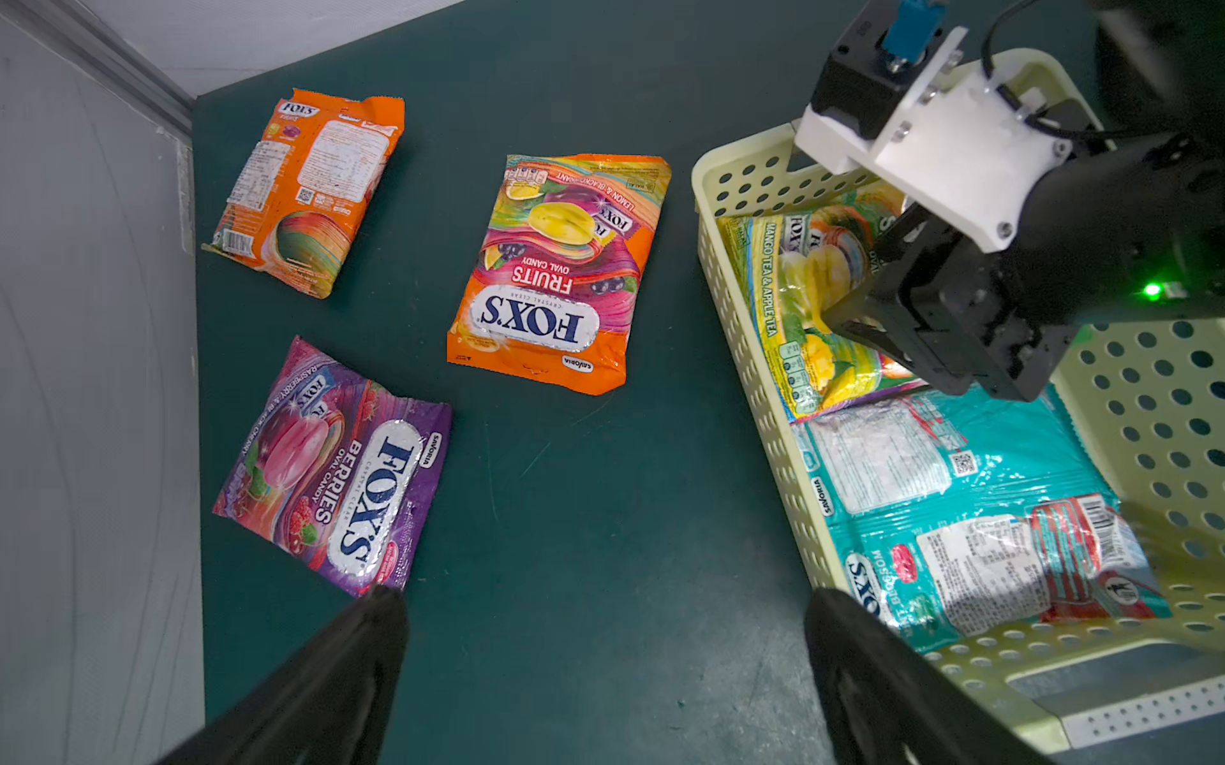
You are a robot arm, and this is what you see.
<question>If this photo were printed across a two-page spread, which page would the teal candy bag seen at (980, 532) be on, right or left?</question>
<answer>right</answer>
<question>Hit the purple candy bag seen at (334, 476) from its left side, as seen in the image: would it move toward the picture's middle?</question>
<answer>yes</answer>
<question>For someone behind the camera facing the same way, is the teal candy bag seen at (980, 532) on their right-hand side?</question>
<answer>yes</answer>
